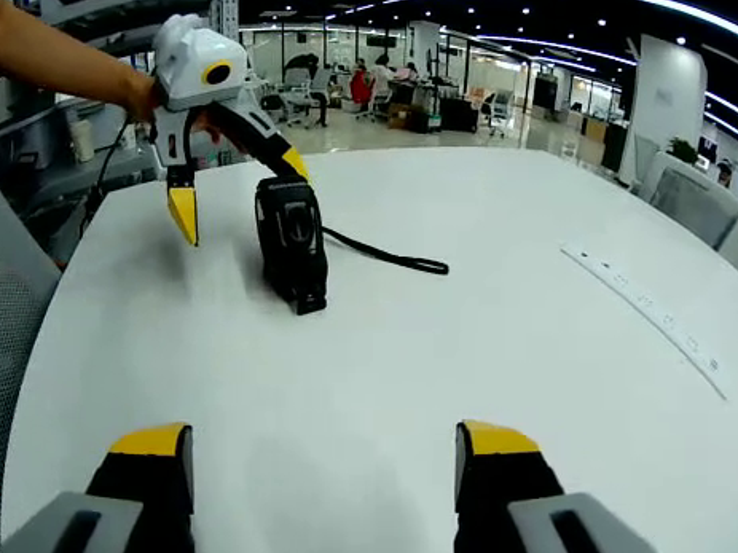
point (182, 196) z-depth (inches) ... 9.6
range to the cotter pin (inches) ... Not in this picture
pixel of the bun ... Not visible
